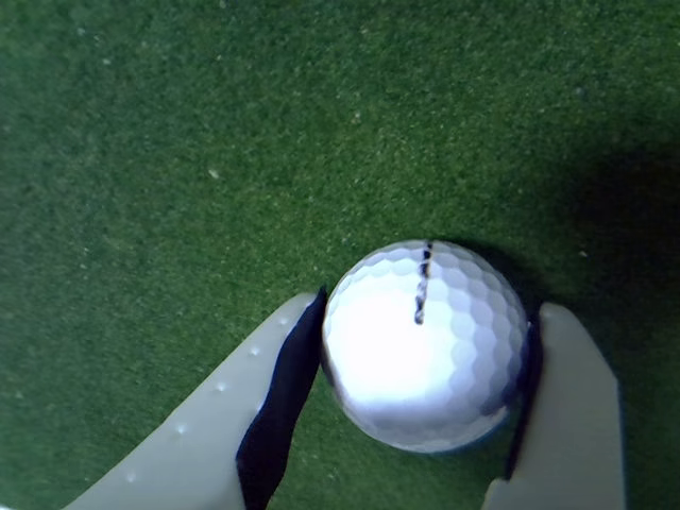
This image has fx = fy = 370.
**Question:** From where this photo was taken, how far away is point column 549, row 412? A rough figure will do.
**Answer:** Roughly 3 inches.

**Question:** From where this photo was taken, how far away is point column 500, row 40? A rough figure will do.
**Answer:** Roughly 4 inches.

**Question:** From where this photo was taken, how far away is point column 248, row 402? A rough figure will do.
**Answer:** Roughly 3 inches.

